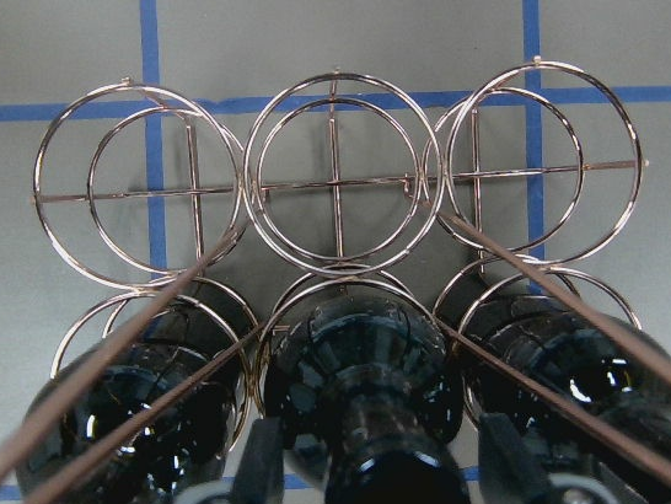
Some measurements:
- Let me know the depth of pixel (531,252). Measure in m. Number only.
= 0.357
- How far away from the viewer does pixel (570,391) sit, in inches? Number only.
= 7.5
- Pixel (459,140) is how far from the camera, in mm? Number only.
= 350
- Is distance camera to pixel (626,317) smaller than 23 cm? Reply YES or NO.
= NO
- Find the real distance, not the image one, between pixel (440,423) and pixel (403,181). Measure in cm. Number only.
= 18.8
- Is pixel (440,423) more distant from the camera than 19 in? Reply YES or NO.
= NO
